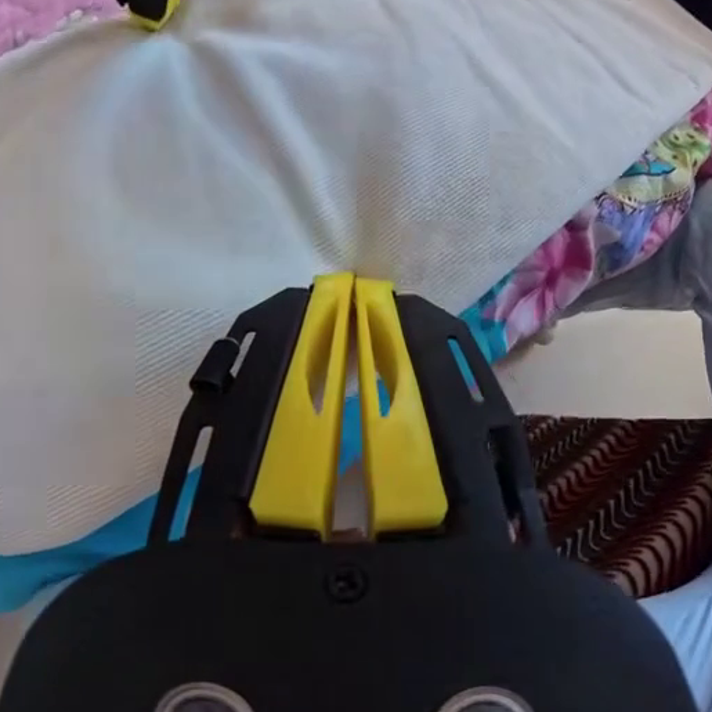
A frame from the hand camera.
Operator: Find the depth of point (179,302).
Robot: 0.140 m
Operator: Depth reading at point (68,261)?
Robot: 0.131 m
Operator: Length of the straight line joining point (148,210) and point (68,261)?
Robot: 0.041 m
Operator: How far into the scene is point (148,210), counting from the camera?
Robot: 0.145 m
